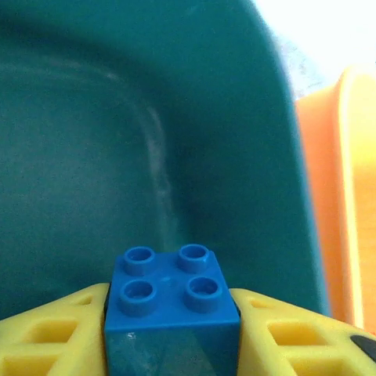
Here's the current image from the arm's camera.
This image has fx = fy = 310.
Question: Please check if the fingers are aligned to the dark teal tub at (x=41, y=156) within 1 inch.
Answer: nope

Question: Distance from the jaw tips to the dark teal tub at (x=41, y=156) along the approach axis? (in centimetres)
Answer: 3.8 centimetres

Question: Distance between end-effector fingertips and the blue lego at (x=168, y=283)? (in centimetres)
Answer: 1.3 centimetres

